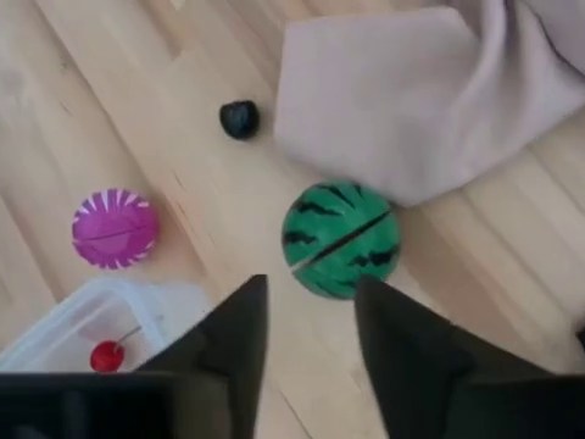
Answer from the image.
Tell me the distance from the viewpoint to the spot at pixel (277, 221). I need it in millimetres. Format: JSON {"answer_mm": 262}
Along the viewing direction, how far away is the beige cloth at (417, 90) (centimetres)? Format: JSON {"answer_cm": 20.4}
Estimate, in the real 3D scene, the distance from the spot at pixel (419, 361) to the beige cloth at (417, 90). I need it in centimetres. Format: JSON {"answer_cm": 16.5}
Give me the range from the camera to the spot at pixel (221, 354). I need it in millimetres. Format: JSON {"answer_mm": 63}
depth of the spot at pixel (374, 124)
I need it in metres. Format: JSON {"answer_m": 0.218}
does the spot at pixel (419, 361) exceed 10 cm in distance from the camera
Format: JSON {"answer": false}
